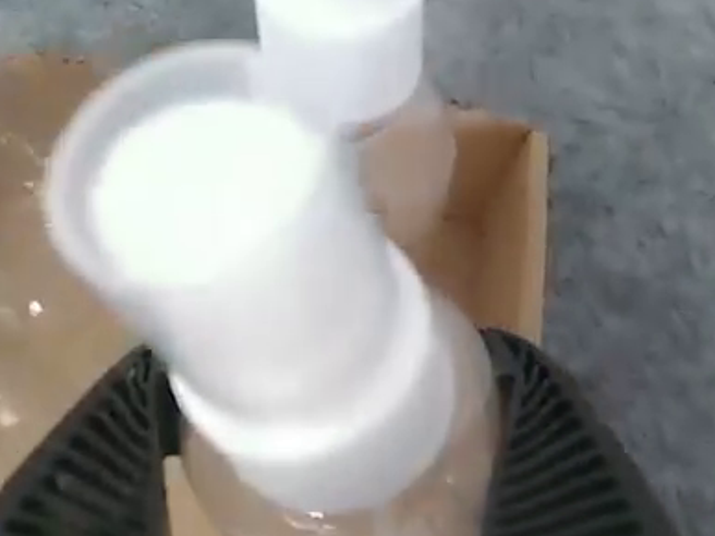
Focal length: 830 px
farther from lens, the spot at pixel column 610, row 413 or the spot at pixel column 85, row 477:
spot at pixel column 610, row 413
camera-to-spot at pixel column 706, row 246 distance (millimetres):
246
distance from camera to the spot at pixel column 592, row 501 (millimetres):
96
viewer distance to the spot at pixel column 701, row 206 (millimetres):
251
further back: the spot at pixel column 538, row 43 or the spot at pixel column 573, row 407:
spot at pixel column 538, row 43
d(the spot at pixel column 538, row 43, the spot at pixel column 592, row 501) (millimetres):
209
